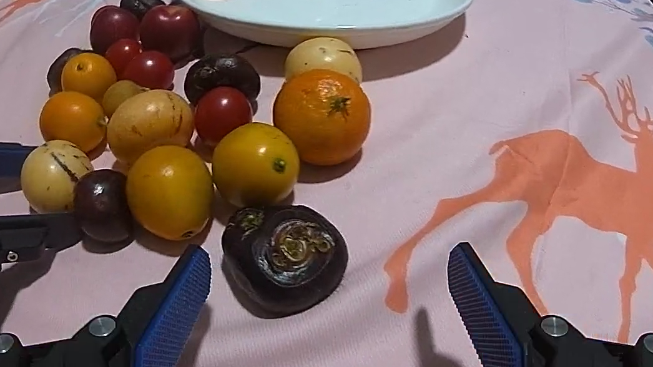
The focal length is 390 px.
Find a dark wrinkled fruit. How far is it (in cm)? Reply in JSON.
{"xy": [285, 259], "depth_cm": 13.0}
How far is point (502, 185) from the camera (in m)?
0.175
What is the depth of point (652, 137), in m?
0.215
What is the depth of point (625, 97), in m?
0.238
